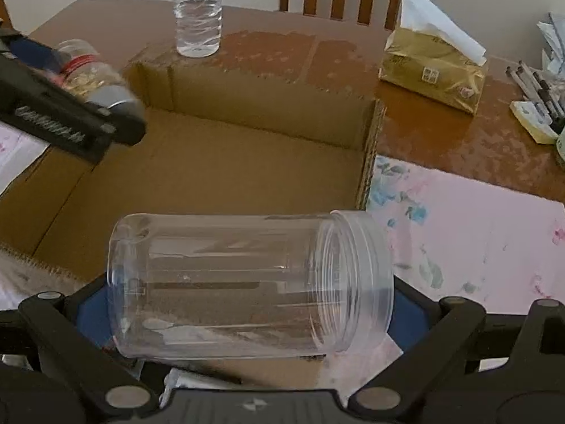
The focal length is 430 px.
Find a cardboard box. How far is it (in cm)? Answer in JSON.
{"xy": [232, 141], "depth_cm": 41.4}
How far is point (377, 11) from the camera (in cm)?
114.4
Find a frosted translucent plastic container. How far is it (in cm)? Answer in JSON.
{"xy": [197, 285], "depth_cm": 11.1}
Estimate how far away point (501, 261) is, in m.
0.326
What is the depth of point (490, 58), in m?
0.573
